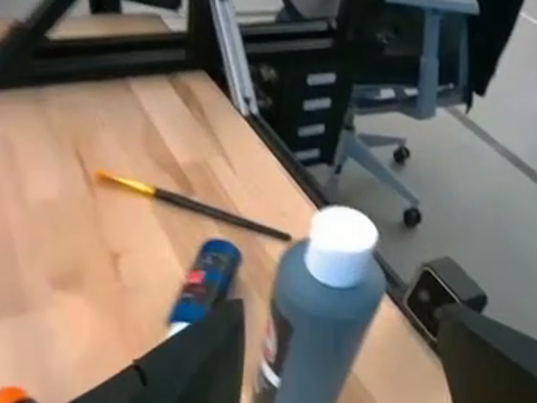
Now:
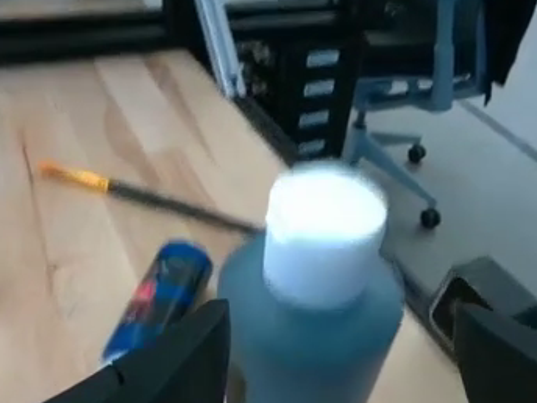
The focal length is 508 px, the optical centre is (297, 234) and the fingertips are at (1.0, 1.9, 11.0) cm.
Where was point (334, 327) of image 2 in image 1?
[345, 299]
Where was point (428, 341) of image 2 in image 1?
[402, 319]
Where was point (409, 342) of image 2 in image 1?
[388, 319]
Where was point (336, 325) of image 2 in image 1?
[346, 298]
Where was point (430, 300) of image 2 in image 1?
[405, 288]
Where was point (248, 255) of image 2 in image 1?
[296, 257]
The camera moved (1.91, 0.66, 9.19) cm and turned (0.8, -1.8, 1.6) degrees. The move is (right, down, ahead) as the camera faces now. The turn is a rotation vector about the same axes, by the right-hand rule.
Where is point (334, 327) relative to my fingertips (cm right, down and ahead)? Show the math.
Same point in image 1: (345, 299)
Lens distortion: small
Without the rotation = (345, 299) rotated by (-0.8, 1.8, -1.6) degrees = (363, 305)
Parallax in x = 363 - 334 = 29 px
Pixels from centre = 363 - 297 = 66 px
Depth = (focal length * move right - pixels from centre * move ahead) / parallax = (508 * 1.91 - 66 * 9.19) / 29 = (970.28 - 606.54) / 29 = 363.74 / 29 = 12.5 cm
Right of the camera = (x - centre x) * depth / focal length = (334 - 297) * 12.5 / 508 = 0.9 cm
Down from the camera = (y - centre y) * depth / focal length = (327 - 234) * 12.5 / 508 = 2.3 cm
From the fingertips = (right, down, depth) - fingertips = (0.9, 2.3, 12.5) - (1.0, 1.9, 11.0) = (-0.1, 0.4, 1.5) cm
Between the fingers? maybe
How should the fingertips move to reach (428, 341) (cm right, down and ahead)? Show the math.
Same point in image 1: (402, 319)
Lens distortion: small
Without the rotation = (402, 319) rotated by (-0.8, 1.8, -1.6) degrees = (421, 324)
Parallax in y = 324 - 341 = -17 px
Pixels from centre = 324 - 234 = 90 px
Depth = (focal length * move down - pixels from centre * move ahead) / parallax = (508 * 0.66 - 90 * 9.19) / (-17) = (335.28 - 827.1) / (-17) = -491.82 / (-17) = 28.9 cm
Right of the camera = (x - centre x) * depth / focal length = (428 - 297) * 28.9 / 508 = 7.5 cm
Down from the camera = (y - centre y) * depth / focal length = (341 - 234) * 28.9 / 508 = 6.1 cm
From the fingertips = (right, down, depth) - fingertips = (7.5, 6.1, 28.9) - (1.0, 1.9, 11.0) = (6.5, 4.2, 17.9) cm
Between the fingers? no
